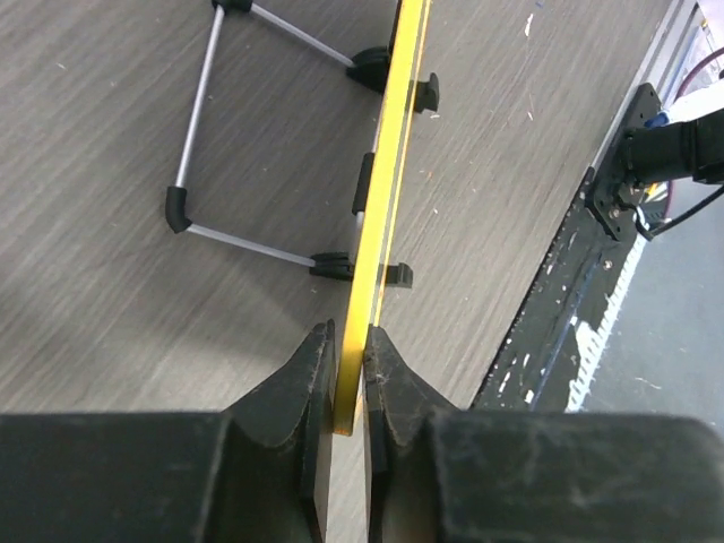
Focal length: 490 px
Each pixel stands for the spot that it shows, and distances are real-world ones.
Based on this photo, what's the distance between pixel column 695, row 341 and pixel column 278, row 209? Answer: 59.4cm.
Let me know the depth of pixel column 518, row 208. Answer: 45.3cm.
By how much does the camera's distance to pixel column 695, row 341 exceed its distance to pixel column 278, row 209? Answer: 31.7cm.
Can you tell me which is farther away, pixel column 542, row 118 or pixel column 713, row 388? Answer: Pixel column 713, row 388.
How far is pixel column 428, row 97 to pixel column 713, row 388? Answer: 59.8cm.
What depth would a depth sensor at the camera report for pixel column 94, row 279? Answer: 25.6cm.
